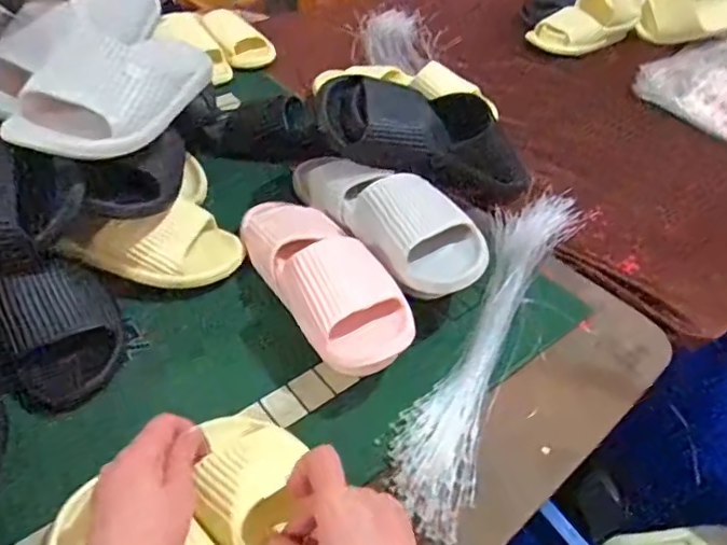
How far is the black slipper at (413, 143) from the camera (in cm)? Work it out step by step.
Edges: (315, 95), (527, 172)
Physical size across the view ≈ 27.0 cm
Apparent size = √((527 − 315)² + (172 − 95)²) = 226 px
Focal length ≈ 600 px
Distance = focal length × physical size ÷ apparent size = 600 × 27.0 ÷ 226 = 71.7 cm
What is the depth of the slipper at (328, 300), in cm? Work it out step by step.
Edges: (266, 202), (386, 366)
Physical size across the view ≈ 20.6 cm
Apparent size = √((386 − 266)² + (366 − 202)²) = 203 px
Distance = focal length × physical size ÷ apparent size = 600 × 20.6 ÷ 203 = 60.9 cm
